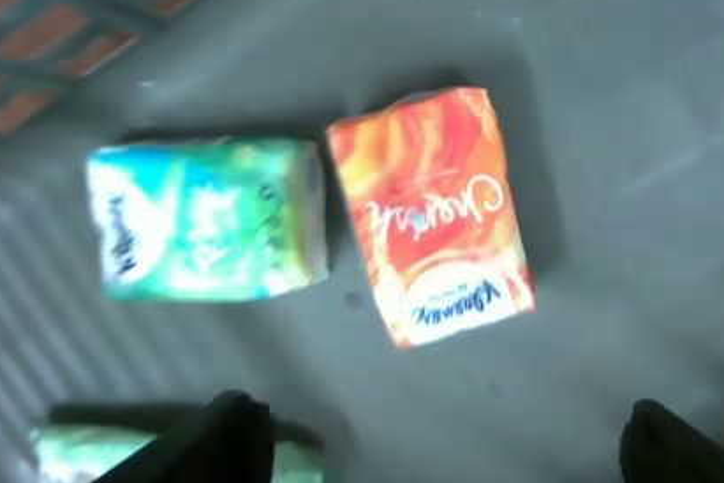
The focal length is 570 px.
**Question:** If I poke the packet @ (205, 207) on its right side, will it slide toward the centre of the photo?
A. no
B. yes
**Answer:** A

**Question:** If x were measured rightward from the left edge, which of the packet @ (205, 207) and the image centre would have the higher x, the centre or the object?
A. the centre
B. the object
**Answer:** A

